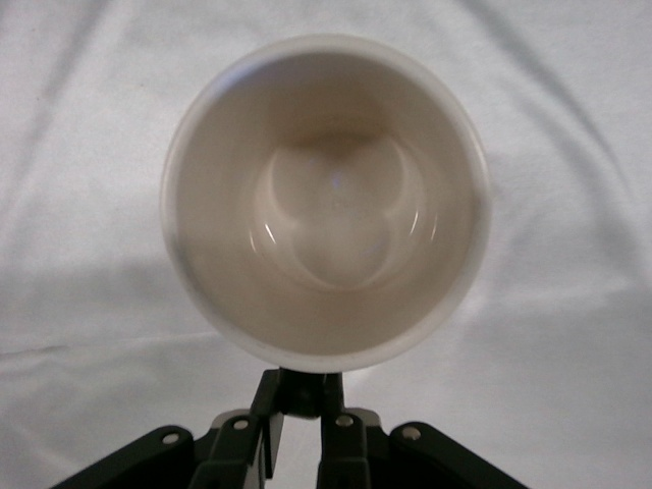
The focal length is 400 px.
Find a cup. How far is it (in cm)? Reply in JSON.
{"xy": [324, 196], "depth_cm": 18.4}
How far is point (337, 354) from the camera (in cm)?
13.1
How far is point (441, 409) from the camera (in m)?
0.295
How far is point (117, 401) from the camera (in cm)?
30.2
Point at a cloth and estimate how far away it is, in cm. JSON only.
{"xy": [535, 376], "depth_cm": 29.1}
